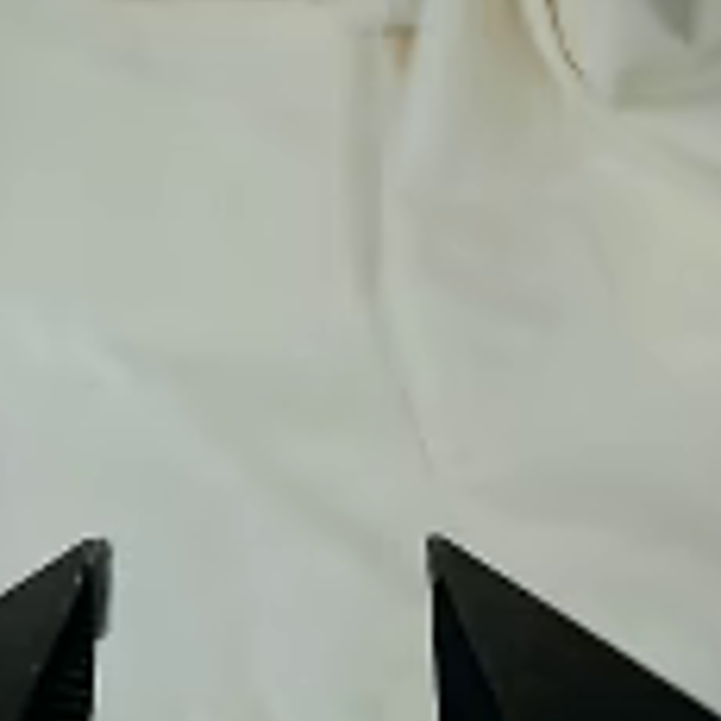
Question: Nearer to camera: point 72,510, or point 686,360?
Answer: point 686,360

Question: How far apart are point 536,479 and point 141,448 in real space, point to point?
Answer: about 0.137 m

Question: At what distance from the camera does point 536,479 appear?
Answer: about 0.444 m

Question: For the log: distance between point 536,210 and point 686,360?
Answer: about 0.062 m

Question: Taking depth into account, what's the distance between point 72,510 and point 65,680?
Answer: about 0.368 m

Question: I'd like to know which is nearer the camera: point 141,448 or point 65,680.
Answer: point 65,680

